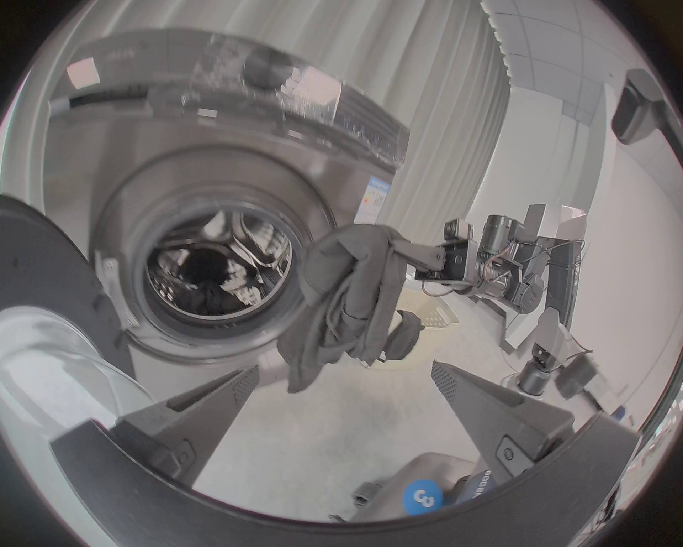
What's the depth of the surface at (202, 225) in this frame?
About 43.2 cm from the camera.
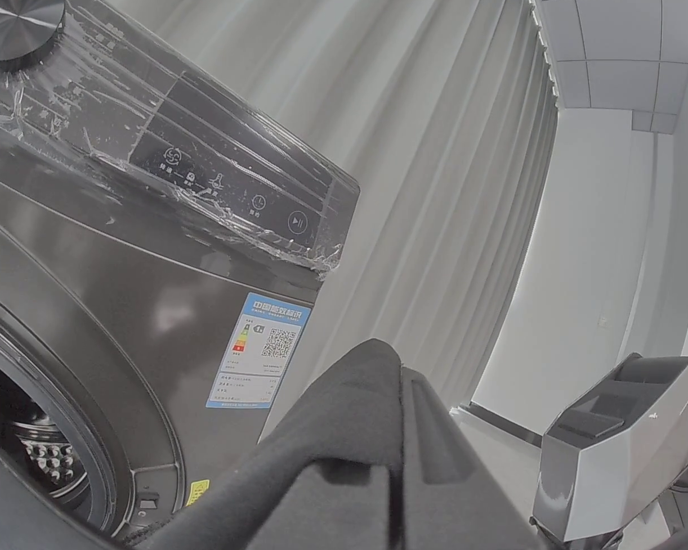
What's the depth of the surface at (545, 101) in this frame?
About 169.3 cm from the camera.
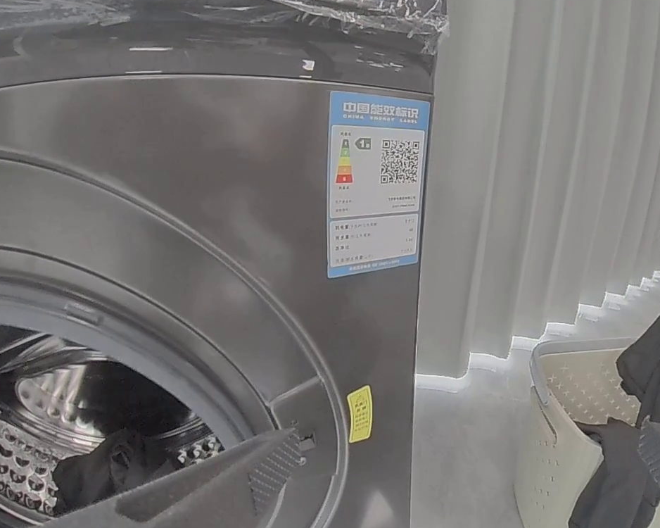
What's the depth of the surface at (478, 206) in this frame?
About 79.5 cm from the camera.
